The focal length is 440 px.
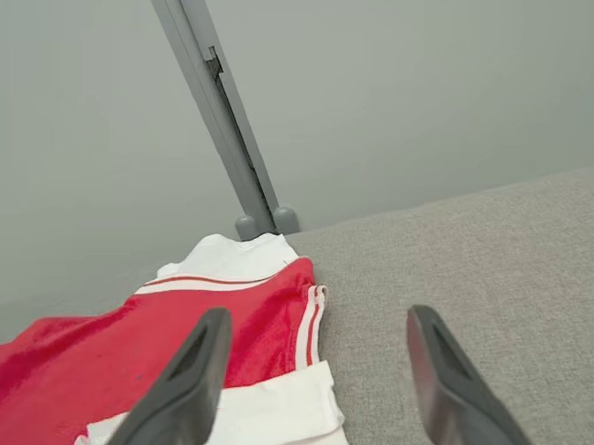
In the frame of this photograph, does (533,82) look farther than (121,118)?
No

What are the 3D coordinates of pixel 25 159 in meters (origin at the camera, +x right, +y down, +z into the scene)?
(-0.442, -0.100, 0.735)

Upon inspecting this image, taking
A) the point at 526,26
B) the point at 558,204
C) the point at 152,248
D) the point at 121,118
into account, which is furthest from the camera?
the point at 152,248

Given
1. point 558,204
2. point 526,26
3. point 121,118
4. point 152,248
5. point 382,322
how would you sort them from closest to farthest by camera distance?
point 382,322
point 558,204
point 526,26
point 121,118
point 152,248

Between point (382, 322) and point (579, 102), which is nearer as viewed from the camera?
point (382, 322)

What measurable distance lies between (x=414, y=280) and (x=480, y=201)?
12.8 cm

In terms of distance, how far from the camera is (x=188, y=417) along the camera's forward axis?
75 mm

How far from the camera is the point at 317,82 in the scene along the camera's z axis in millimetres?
645

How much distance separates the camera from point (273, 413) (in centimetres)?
21.2

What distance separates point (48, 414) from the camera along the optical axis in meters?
0.273

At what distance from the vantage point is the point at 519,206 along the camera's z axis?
345mm

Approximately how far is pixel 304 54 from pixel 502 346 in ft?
1.672

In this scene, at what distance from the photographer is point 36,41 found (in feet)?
2.119

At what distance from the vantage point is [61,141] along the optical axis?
28.18 inches

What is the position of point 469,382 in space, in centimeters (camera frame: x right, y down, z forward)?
(3.3, 3.0, 7.9)

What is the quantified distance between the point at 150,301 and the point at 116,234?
0.494m

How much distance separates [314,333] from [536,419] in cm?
12.4

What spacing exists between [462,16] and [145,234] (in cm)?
60.2

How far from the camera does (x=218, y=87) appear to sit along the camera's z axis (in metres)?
0.675

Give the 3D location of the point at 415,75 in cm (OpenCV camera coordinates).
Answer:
(16.4, -20.3, 62.9)

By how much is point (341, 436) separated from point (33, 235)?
80.0 centimetres

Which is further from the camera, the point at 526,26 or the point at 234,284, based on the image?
the point at 526,26

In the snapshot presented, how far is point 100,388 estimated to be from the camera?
0.924 feet
